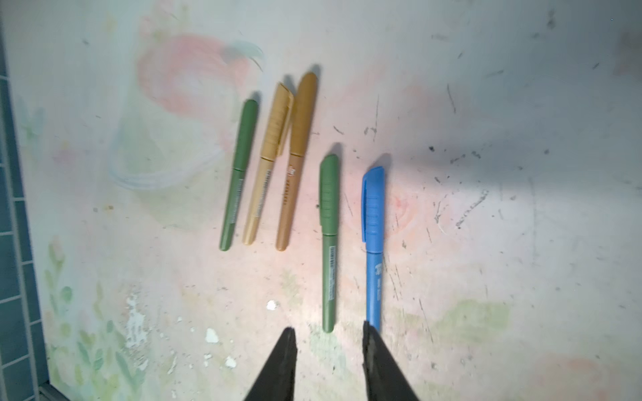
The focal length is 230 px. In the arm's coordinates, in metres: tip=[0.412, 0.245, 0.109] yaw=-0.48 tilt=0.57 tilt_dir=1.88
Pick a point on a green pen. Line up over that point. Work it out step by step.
Green pen: at (250, 107)
Where the gripper would land: (370, 272)
Error right in the image ≈ -0.105 m
Error up in the image ≈ 0.126 m
Image right, in the arm's axes = (cos(yaw), sin(yaw)) = (cos(-0.48), sin(-0.48)) = (0.887, -0.462)
Image up, in the arm's axes = (-sin(yaw), cos(yaw)) = (0.462, 0.887)
Move = error right * image right + error up * image up = -0.105 * (0.887, -0.462) + 0.126 * (0.462, 0.887) = (-0.035, 0.160) m
Target = tip + move = (0.412, 0.245) + (-0.035, 0.160) = (0.377, 0.405) m
Length of the move = sqrt((-0.035)^2 + 0.160^2) = 0.164 m
Lined up already (within 0.02 m)? 0.164 >= 0.02, so no
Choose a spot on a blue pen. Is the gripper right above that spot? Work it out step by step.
Blue pen: at (373, 185)
Where the gripper would land: (370, 272)
Error right in the image ≈ 0.002 m
Error up in the image ≈ 0.061 m
Image right, in the arm's axes = (cos(yaw), sin(yaw)) = (cos(-0.48), sin(-0.48)) = (0.887, -0.462)
Image up, in the arm's axes = (-sin(yaw), cos(yaw)) = (0.462, 0.887)
Move = error right * image right + error up * image up = 0.002 * (0.887, -0.462) + 0.061 * (0.462, 0.887) = (0.030, 0.053) m
Target = tip + move = (0.412, 0.245) + (0.030, 0.053) = (0.442, 0.298) m
Length of the move = sqrt(0.030^2 + 0.053^2) = 0.061 m
Lined up (within 0.02 m)? 0.061 >= 0.02, so no
